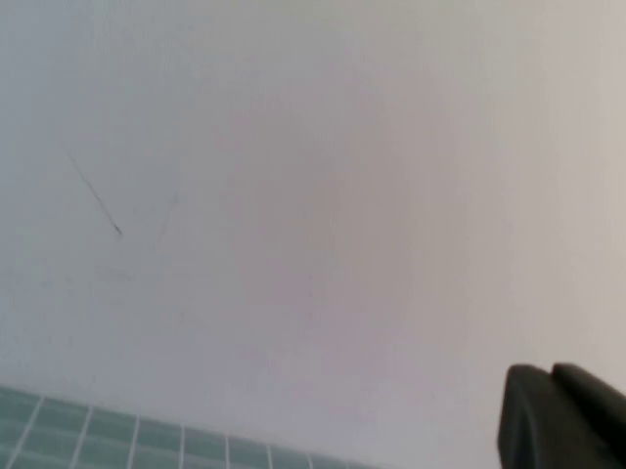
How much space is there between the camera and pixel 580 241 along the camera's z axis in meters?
0.657

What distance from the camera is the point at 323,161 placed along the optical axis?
0.585 m

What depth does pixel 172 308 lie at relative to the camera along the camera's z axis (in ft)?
1.959

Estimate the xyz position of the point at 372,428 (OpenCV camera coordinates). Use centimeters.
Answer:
(6.9, 20.6, 67.5)

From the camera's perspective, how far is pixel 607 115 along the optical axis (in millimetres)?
622

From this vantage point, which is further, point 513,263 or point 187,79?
point 513,263

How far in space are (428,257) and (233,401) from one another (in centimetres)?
25.9

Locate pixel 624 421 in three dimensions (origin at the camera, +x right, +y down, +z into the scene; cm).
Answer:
(4.8, 2.7, 9.2)

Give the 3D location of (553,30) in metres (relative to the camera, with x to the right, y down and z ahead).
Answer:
(0.237, -0.212, 0.586)

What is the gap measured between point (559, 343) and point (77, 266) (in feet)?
1.744

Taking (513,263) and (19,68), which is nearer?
(19,68)

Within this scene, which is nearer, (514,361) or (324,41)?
(324,41)

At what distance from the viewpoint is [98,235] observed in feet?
1.861

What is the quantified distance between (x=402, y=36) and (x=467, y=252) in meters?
0.232

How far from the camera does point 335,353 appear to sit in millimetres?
641

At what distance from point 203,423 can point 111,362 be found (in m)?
0.118

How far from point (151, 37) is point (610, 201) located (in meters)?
0.501

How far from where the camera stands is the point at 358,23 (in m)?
0.555

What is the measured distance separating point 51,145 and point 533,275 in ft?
1.673

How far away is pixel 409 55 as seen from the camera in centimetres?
56.9

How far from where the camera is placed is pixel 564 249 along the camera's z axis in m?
0.656
